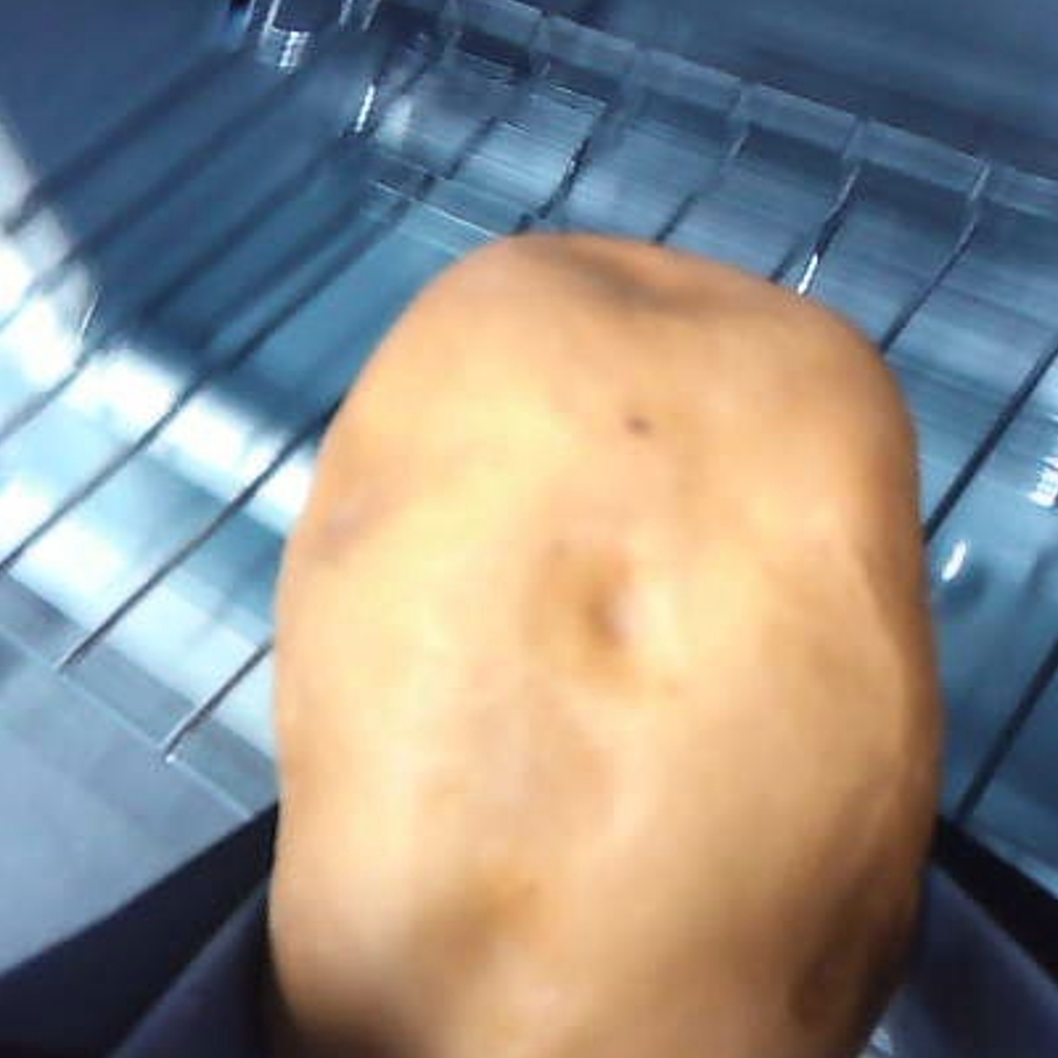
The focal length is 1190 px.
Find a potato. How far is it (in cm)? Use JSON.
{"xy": [607, 694], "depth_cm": 8.9}
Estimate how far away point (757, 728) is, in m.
0.089
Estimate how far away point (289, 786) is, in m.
0.098
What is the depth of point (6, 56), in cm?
22.7
